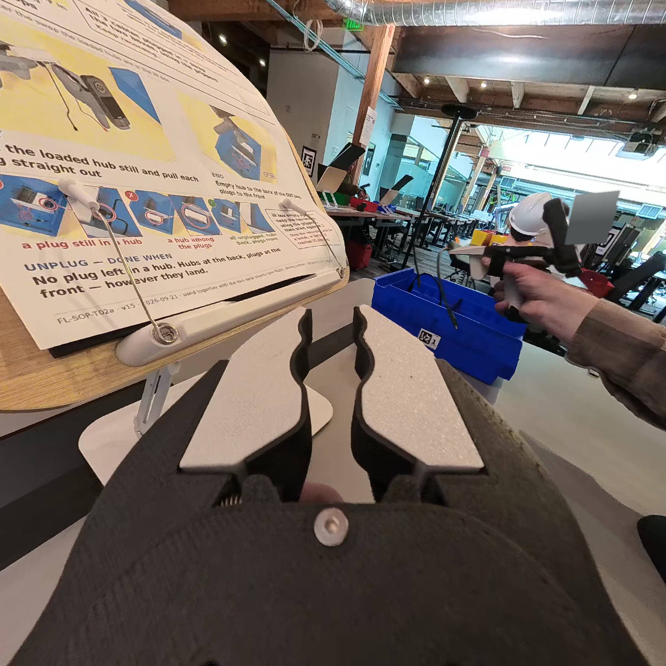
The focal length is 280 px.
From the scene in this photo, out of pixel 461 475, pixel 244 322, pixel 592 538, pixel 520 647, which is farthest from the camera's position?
pixel 592 538

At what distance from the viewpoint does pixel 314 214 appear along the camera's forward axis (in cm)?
31.9

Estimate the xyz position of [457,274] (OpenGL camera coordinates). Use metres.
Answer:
(1.876, 0.876, -4.214)

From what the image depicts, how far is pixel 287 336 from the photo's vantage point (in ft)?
0.341

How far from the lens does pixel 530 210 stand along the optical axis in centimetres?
148.6

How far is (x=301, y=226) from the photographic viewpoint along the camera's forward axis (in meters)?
0.285

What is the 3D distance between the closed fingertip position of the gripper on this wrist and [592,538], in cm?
38.2

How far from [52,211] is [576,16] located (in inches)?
168.64

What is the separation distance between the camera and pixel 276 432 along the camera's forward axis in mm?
69

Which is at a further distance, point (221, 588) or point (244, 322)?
point (244, 322)

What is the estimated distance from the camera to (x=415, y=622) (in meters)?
0.039

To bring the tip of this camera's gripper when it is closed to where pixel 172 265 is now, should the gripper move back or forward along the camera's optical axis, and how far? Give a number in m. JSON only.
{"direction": "forward", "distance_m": 0.027}

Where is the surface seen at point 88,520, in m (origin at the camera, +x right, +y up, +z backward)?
(-0.047, -0.036, -0.054)

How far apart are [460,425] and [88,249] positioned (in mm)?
183

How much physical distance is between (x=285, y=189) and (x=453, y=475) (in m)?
0.312

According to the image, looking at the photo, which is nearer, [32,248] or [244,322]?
[32,248]

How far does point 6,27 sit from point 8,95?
0.045m

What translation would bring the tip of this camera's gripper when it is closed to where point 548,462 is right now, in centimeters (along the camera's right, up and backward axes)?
(28.6, -18.3, -22.8)

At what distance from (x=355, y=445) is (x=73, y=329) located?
133 mm

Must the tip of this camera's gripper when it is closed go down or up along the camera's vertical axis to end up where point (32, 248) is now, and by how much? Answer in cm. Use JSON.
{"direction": "up", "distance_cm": 2.7}

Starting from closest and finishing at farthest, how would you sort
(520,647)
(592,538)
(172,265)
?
(520,647) → (172,265) → (592,538)

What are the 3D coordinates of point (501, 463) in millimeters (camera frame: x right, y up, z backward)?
(38, -29, -63)

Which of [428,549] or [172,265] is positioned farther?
[172,265]

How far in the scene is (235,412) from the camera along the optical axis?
0.244 feet

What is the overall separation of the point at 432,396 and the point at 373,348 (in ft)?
0.087

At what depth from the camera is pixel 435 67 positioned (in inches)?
141.61

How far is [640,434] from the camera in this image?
473 millimetres
